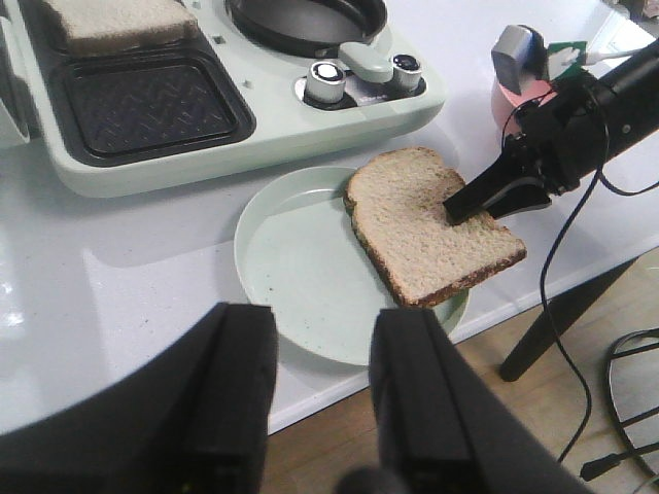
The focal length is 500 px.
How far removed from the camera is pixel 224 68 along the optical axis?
439 millimetres

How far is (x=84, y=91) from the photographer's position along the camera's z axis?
15.43 inches

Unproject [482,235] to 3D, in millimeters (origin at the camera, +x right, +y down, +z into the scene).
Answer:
(121, 9, 402)

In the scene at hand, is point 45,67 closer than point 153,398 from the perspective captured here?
No

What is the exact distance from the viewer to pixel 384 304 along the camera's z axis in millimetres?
386

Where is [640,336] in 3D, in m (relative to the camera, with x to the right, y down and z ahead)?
(0.886, 0.319, 1.452)

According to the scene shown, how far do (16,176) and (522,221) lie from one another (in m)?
0.44

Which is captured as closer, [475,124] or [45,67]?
[45,67]

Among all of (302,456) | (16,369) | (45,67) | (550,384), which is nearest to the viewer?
(16,369)

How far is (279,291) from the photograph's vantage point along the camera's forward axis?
14.72 inches

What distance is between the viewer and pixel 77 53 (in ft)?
1.34

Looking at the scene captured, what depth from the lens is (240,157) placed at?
39.7 centimetres

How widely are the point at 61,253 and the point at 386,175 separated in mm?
261

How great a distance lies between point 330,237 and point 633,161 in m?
0.40

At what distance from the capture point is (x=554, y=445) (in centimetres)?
121.7

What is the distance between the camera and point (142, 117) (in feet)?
1.27

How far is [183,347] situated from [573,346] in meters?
1.52

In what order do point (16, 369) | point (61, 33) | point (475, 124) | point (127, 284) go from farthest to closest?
point (475, 124)
point (61, 33)
point (127, 284)
point (16, 369)

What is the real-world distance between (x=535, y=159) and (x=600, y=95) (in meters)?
0.06

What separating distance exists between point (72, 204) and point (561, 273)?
16.25 inches

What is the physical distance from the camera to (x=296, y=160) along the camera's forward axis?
46.7 cm

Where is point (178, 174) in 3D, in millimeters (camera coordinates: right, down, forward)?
(-114, -37, 379)

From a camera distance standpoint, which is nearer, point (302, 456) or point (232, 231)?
point (232, 231)
